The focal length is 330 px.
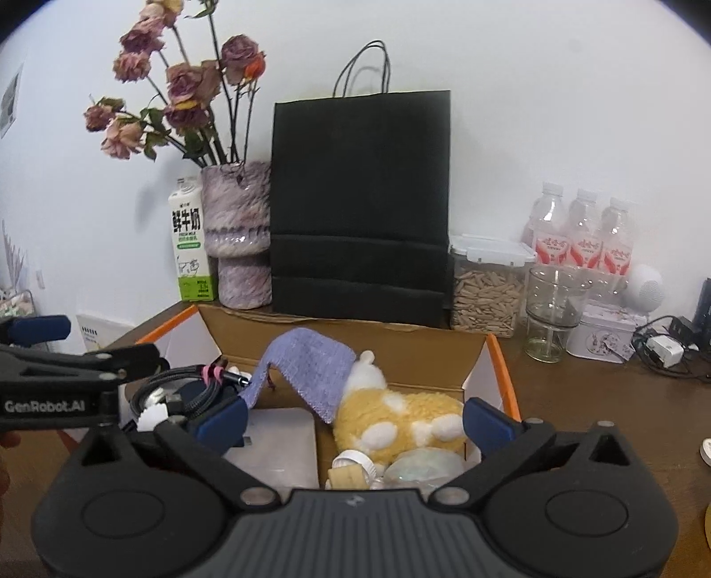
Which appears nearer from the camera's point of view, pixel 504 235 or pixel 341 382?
pixel 341 382

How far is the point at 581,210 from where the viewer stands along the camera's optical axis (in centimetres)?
39.9

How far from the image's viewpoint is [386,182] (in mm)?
392

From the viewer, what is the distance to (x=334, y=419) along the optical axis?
219mm

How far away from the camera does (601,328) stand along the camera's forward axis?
1.179 feet

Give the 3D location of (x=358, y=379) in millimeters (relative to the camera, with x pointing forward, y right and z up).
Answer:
(263, 2, -47)

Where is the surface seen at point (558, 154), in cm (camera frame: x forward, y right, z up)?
(39.7, 31.5, 25.9)

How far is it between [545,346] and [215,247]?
50.0 cm

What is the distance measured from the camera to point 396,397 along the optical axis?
0.234 metres

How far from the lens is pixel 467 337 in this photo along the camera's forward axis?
0.302m

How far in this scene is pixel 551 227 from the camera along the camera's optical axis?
0.408m

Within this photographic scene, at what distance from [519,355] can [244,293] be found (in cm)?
42.8

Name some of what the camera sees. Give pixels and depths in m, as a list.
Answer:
- draped purple cloth (311,365): 0.250 m
- orange-edged cardboard box (498,356): 0.256 m
- yellow-and-white plush toy (400,423): 0.216 m

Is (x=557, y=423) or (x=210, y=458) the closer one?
(x=210, y=458)

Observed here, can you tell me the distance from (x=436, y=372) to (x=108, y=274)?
0.961 meters

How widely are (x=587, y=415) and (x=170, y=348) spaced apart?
449 millimetres

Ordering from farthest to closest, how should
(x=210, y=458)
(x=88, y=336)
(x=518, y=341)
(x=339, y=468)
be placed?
1. (x=88, y=336)
2. (x=518, y=341)
3. (x=339, y=468)
4. (x=210, y=458)

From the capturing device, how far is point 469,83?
0.392 m
